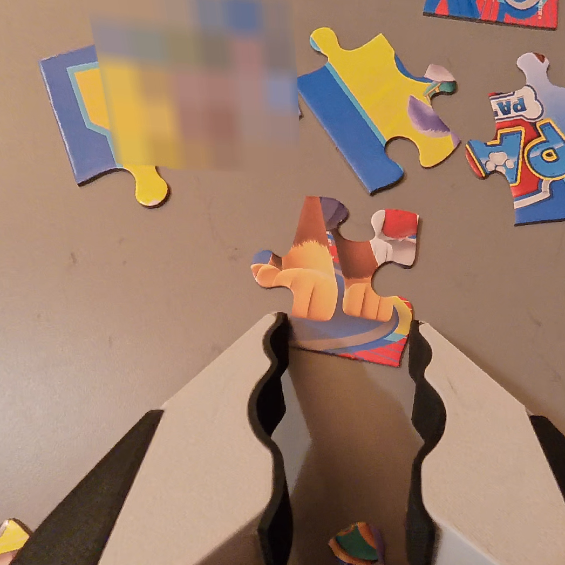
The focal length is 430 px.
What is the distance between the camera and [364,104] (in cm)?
18.7

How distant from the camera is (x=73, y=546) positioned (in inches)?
2.62

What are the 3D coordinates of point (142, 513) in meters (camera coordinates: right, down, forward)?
(-0.023, 0.038, 0.071)

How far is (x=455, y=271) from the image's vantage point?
0.156m

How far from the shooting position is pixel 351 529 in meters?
0.127

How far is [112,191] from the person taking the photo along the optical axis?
0.606 feet

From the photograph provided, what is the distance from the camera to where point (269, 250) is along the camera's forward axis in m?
0.168

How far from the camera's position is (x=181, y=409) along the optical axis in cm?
9.6

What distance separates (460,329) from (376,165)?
0.071m

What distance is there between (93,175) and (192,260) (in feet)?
0.167

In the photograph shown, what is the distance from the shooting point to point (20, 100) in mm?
204

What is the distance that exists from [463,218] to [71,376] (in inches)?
5.96

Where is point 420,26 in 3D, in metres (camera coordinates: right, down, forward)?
(0.061, -0.105, 0.198)

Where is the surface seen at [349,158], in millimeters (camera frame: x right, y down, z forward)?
(28, -46, 178)

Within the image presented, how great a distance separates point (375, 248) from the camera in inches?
6.39
